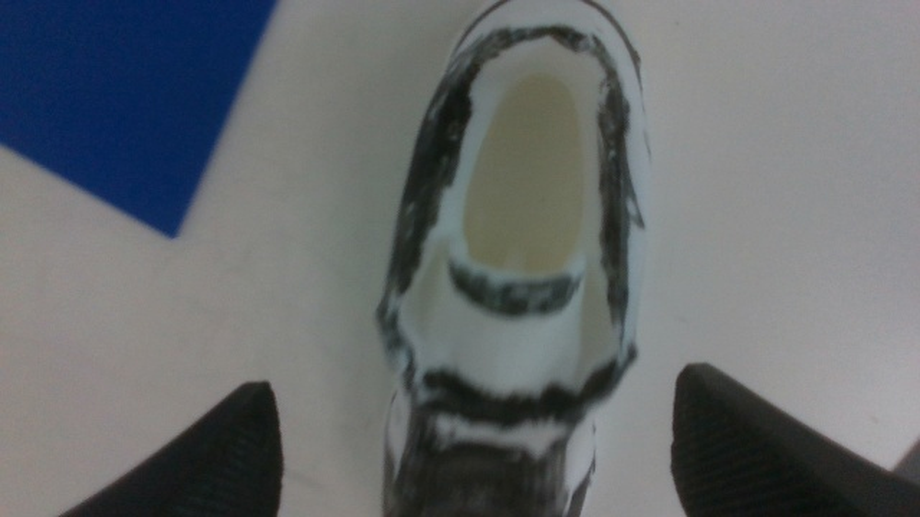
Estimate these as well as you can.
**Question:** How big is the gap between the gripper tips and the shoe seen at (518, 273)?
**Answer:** Approximately 1 in.

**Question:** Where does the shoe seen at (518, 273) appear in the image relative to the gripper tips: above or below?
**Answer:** Above.

